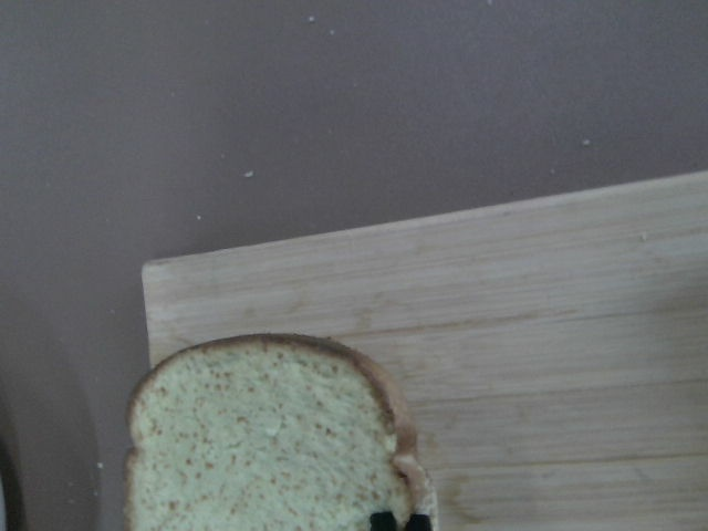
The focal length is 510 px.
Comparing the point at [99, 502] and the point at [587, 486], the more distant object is the point at [99, 502].
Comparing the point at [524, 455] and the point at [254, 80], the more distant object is the point at [254, 80].
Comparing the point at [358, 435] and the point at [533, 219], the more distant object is the point at [533, 219].
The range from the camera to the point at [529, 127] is 19 cm.
